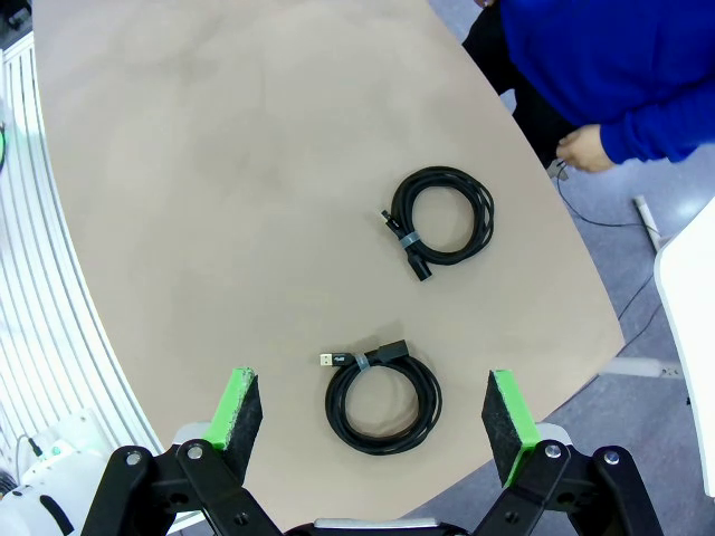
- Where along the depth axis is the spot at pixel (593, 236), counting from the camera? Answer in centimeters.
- About 154.4 cm
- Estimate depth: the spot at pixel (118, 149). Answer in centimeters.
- About 43.1 cm
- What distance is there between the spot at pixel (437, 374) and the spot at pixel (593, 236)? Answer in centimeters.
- About 145.7 cm
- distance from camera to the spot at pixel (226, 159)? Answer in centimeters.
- About 45.0 cm
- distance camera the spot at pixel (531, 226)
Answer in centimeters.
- About 49.9 cm
